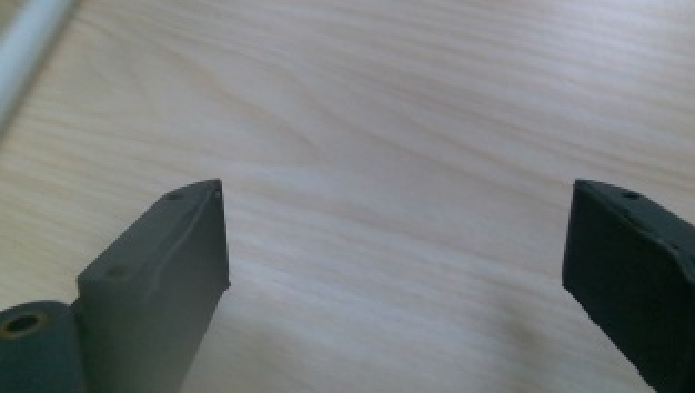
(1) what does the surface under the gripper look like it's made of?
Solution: it looks like light wood, or something with a wood-grain finish.
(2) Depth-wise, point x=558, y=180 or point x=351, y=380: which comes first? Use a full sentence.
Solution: Checking point x=558, y=180 against point x=351, y=380, the one with less depth is point x=351, y=380.
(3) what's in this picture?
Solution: a close view of a light, wood-grained surface with two dark gripper fingers at the lower left and right, and part of a pale, rod-like thing in the top left corner.
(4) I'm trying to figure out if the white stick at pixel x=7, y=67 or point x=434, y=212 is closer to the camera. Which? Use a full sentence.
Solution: Of the two, the white stick at pixel x=7, y=67 and point x=434, y=212, the one nearest the camera is point x=434, y=212.
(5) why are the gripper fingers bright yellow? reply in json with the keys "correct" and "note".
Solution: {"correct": false, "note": "the gripper fingers aren't bright yellow, they're dark grey or black"}
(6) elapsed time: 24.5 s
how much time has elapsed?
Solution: 24.5 seconds have elapsed.
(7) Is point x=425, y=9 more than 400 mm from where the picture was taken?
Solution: no
